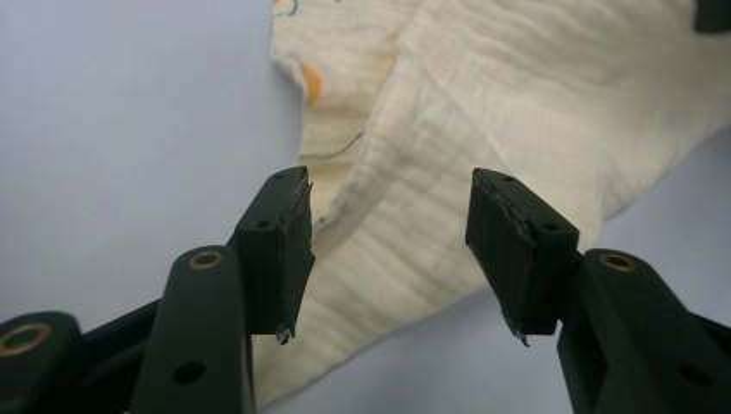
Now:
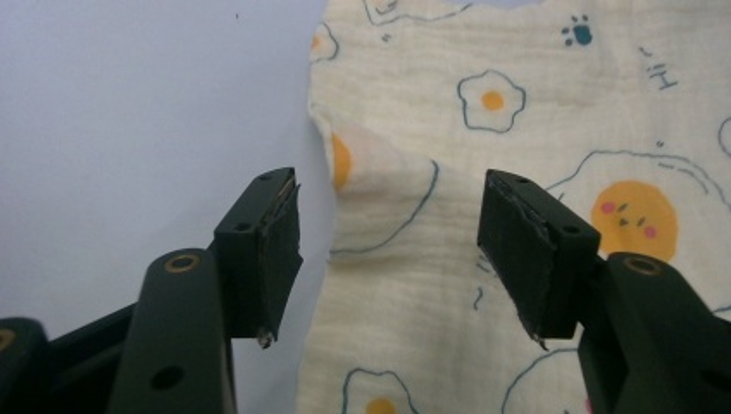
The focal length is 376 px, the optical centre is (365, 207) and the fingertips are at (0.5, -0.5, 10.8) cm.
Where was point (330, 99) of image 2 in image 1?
[290, 48]
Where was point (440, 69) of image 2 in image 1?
[383, 26]
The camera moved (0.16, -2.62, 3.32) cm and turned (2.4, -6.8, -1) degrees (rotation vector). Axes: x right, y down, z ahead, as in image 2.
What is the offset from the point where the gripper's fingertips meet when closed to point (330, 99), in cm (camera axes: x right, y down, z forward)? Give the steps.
Same point in image 1: (290, 48)
Lens distortion: small
With the camera's turn undone = (290, 48) rotated by (-2.4, 6.8, 1) degrees = (339, 68)
Parallax in y = 68 - 99 = -31 px
Pixels from centre = 68 - 207 = -139 px
Depth = (focal length * move down - pixels from centre * move ahead) / parallax = (376 * (-2.62) - (-139) * 3.32) / (-31) = (-985.12 - (-461.48)) / (-31) = -523.64 / (-31) = 16.9 cm
Right of the camera = (x - centre x) * depth / focal length = (330 - 365) * 16.9 / 376 = -1.6 cm
Down from the camera = (y - centre y) * depth / focal length = (99 - 207) * 16.9 / 376 = -4.9 cm
From the fingertips = (right, down, depth) - fingertips = (-1.6, -4.9, 16.9) - (0.5, -0.5, 10.8) = (-2.1, -4.4, 6.1) cm
Between the fingers? no
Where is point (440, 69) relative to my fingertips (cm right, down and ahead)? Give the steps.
Same point in image 1: (383, 26)
Lens distortion: small
With the camera's turn undone = (383, 26) rotated by (-2.4, 6.8, 1) degrees = (430, 44)
Parallax in y = 44 - 69 = -25 px
Pixels from centre = 44 - 207 = -163 px
Depth = (focal length * move down - pixels from centre * move ahead) / parallax = (376 * (-2.62) - (-163) * 3.32) / (-25) = (-985.12 - (-541.16)) / (-25) = -443.96 / (-25) = 17.8 cm
Right of the camera = (x - centre x) * depth / focal length = (440 - 365) * 17.8 / 376 = 3.6 cm
Down from the camera = (y - centre y) * depth / focal length = (69 - 207) * 17.8 / 376 = -6.5 cm
From the fingertips = (right, down, depth) - fingertips = (3.6, -6.5, 17.8) - (0.5, -0.5, 10.8) = (3.1, -6.0, 7.0) cm
Between the fingers? no
